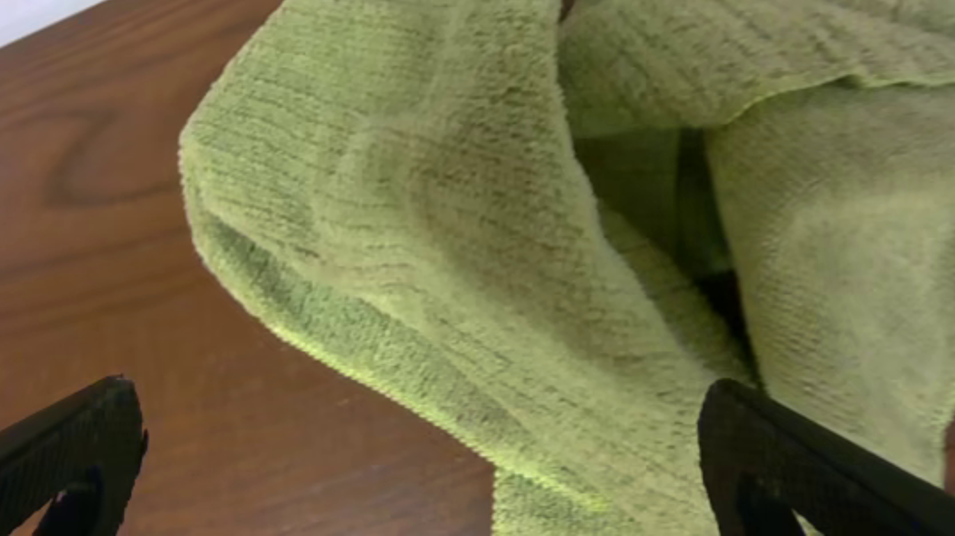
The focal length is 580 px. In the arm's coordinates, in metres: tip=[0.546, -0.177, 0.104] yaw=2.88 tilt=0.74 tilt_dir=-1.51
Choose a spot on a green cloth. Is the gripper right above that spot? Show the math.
Green cloth: pixel (464, 215)
Going straight down, the gripper lands at: (488, 401)
Error right in the picture ≈ 0.000 m
Error up in the picture ≈ 0.048 m
Picture right, in the arm's axes = (cos(yaw), sin(yaw)) = (cos(2.88), sin(2.88)) = (-0.966, 0.259)
Picture up, in the arm's axes = (-sin(yaw), cos(yaw)) = (-0.259, -0.966)
Move = error right · picture right + error up · picture up = 0.000 · (-0.966, 0.259) + 0.048 · (-0.259, -0.966) = (-0.012, -0.046) m
Target = tip + move = (0.546, -0.177) + (-0.012, -0.046) = (0.534, -0.223) m
Distance to move = √((-0.012)² + (-0.046)²) = 0.048 m
Lined up (within 0.02 m)? 0.048 ≥ 0.02, so no
